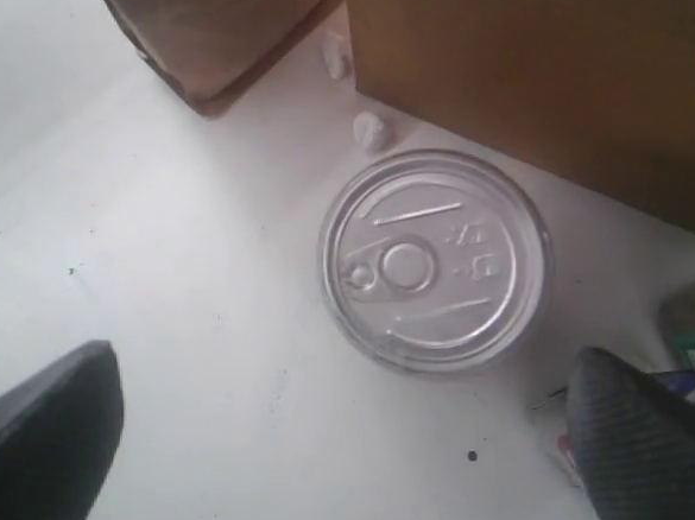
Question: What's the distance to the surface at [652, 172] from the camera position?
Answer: Estimated at 24.6 cm.

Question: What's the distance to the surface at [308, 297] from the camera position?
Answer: Estimated at 30.7 cm.

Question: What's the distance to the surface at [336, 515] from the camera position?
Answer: Estimated at 28.5 cm.

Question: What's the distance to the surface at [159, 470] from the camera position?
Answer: Estimated at 29.6 cm.

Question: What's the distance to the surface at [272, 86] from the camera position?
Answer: Estimated at 33.3 cm.

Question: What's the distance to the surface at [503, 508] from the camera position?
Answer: Estimated at 28.0 cm.

